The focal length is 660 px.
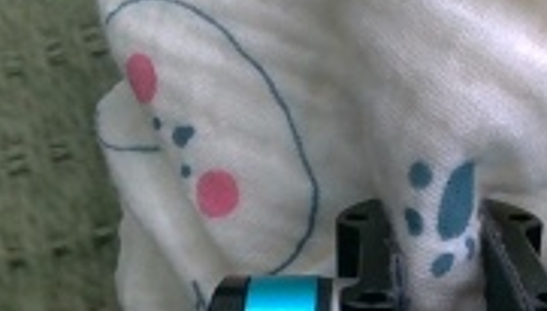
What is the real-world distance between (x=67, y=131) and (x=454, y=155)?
0.112 meters

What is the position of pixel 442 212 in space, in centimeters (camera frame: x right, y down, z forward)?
(2.4, 0.8, 9.2)

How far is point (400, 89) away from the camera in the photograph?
93 millimetres

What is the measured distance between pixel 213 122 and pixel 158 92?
0.034 ft

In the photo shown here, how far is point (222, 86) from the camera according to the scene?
0.368 feet

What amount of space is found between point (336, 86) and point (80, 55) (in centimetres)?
9.5

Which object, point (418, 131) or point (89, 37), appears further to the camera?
point (89, 37)

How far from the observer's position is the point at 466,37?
0.301 ft

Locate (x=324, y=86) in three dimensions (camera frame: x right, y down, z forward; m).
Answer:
(0.008, -0.011, 0.106)

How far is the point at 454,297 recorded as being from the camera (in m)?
0.092

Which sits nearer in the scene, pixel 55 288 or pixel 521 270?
pixel 521 270

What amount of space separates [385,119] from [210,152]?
32 mm

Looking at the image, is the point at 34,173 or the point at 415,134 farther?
the point at 34,173

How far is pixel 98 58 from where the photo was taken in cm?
17.8

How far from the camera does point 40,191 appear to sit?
0.171m

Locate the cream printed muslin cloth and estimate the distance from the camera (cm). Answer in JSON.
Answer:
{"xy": [485, 43], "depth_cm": 9.1}

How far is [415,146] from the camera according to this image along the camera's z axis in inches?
3.64

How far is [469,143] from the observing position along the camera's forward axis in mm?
91
